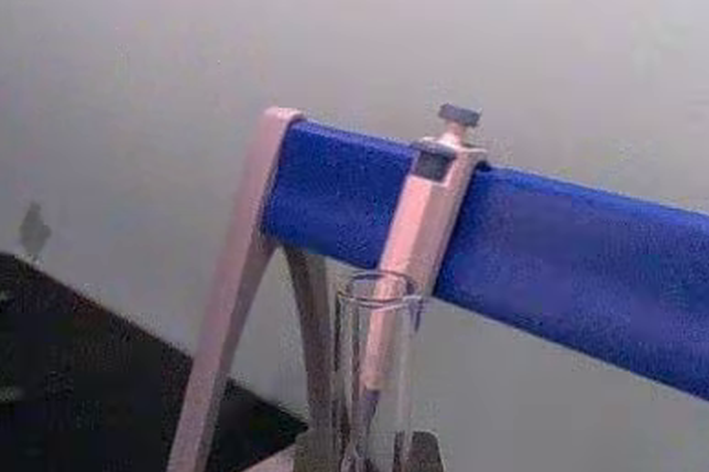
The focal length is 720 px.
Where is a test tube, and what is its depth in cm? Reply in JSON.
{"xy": [380, 458], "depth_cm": 14.0}
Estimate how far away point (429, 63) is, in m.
0.478
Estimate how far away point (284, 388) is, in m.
0.622
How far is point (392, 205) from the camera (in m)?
0.369
